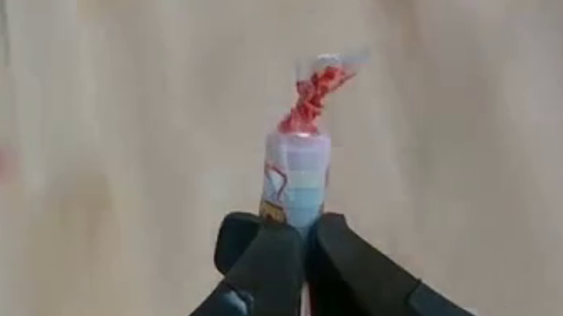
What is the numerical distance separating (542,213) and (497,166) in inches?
0.90

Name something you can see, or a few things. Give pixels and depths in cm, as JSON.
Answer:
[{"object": "thin pinkish-red candy stick", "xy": [298, 171], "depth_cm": 9.9}]

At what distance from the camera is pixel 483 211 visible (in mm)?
206

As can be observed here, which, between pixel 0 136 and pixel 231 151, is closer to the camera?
pixel 231 151

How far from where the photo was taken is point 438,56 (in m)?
0.22

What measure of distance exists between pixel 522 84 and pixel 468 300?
84 millimetres

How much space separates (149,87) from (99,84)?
0.03m

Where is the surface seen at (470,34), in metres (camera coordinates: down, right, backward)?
(-0.049, 0.075, -0.218)

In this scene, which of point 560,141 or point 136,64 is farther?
point 136,64

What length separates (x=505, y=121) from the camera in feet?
0.69

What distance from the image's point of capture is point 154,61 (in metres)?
0.24

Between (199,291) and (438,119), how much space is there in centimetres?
11.9

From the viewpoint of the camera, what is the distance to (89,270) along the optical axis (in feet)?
0.77

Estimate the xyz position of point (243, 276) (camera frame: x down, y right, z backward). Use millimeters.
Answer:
(17, -6, -78)

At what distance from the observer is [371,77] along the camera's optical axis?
223mm

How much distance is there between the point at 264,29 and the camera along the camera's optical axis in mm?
236

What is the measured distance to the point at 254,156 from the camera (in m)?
0.23

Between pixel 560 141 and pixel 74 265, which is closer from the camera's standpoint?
pixel 560 141
